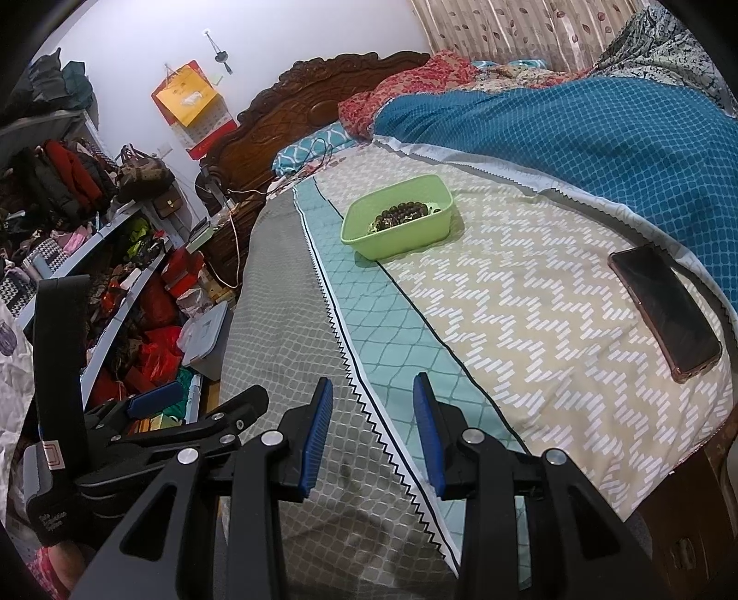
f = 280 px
**Distance from camera: which is greater, the spot at pixel (x=247, y=466) or the spot at pixel (x=536, y=300)? Answer in JSON.**
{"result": "spot at pixel (x=536, y=300)"}

**Distance from camera: which is greater, the spot at pixel (x=229, y=89) or the spot at pixel (x=420, y=326)? Answer in JSON.**
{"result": "spot at pixel (x=229, y=89)"}

**Distance from camera: which is greater, the spot at pixel (x=407, y=212) or the spot at pixel (x=359, y=428)? Answer in JSON.**
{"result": "spot at pixel (x=407, y=212)"}

**How far back from the lens is the spot at pixel (x=301, y=75) (centimeters)? Answer in JSON.**
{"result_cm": 119.8}

**Kindly provide the distance between the spot at pixel (x=247, y=466) and the spot at pixel (x=407, y=212). Use centimeters. Answer in JSON.**
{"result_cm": 42.5}

